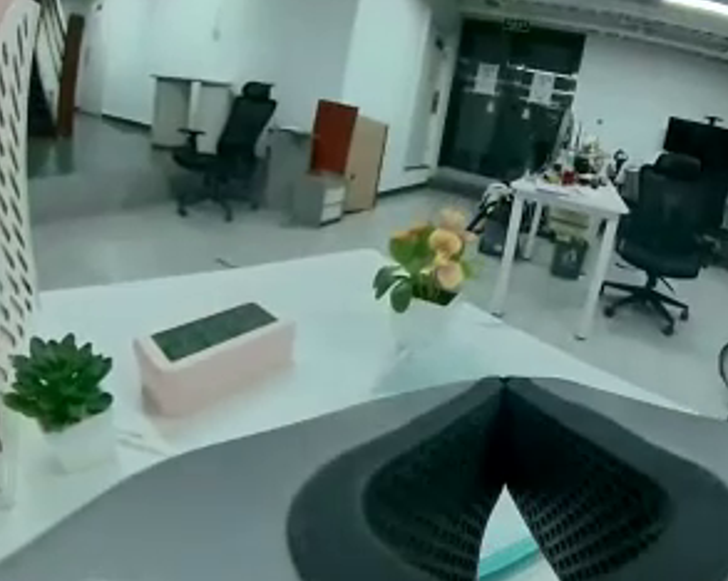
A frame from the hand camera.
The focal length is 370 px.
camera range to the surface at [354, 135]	306 centimetres
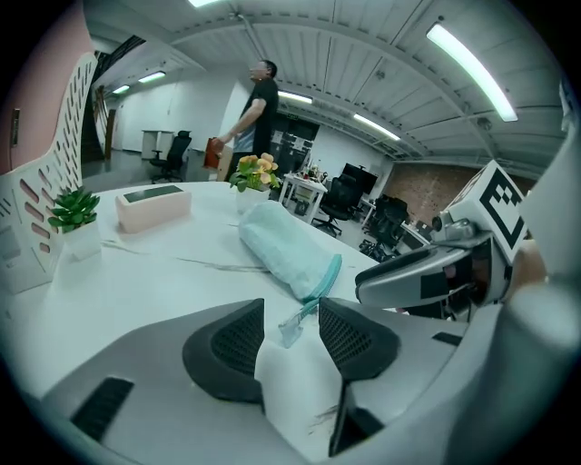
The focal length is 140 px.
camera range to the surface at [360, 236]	297 centimetres
